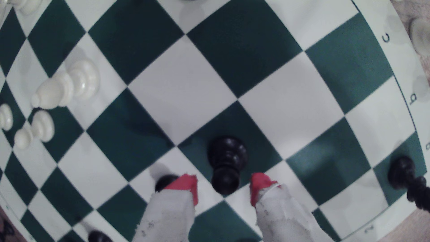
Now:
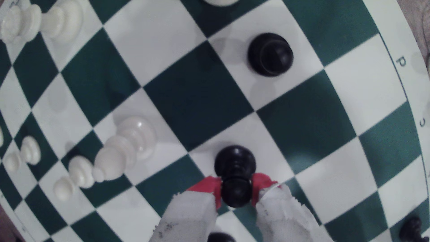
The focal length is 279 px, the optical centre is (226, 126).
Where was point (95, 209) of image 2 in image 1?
[57, 164]
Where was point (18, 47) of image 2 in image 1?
out of view
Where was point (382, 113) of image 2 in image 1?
[330, 25]
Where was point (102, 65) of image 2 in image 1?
[56, 23]
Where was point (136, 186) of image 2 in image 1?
[87, 131]
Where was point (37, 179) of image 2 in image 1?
[12, 146]
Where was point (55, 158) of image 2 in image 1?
[24, 119]
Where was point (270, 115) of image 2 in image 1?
[200, 37]
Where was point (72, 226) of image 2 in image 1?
[41, 189]
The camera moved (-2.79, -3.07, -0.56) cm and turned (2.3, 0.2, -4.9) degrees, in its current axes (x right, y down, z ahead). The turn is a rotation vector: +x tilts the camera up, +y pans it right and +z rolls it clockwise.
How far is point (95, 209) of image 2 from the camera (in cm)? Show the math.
Match in image 1: (57, 164)
Lens distortion: too large to triangulate
Depth ≈ 14.5 cm
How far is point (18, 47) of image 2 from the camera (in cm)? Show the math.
Match in image 1: out of view, so can't triangulate
Depth ≈ 11.9 cm
